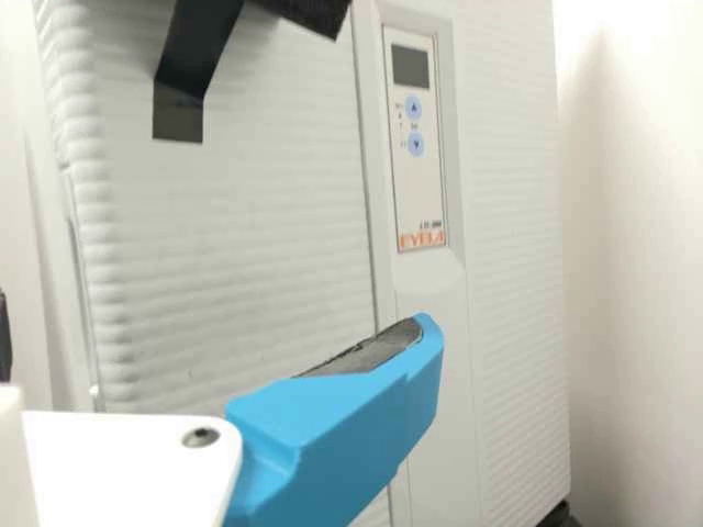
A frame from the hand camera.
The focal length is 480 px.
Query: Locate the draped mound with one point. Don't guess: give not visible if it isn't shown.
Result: not visible
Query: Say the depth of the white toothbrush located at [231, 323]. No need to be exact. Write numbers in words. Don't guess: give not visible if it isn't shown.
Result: not visible
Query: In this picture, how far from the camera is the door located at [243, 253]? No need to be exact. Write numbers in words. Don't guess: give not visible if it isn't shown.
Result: Seventeen centimetres
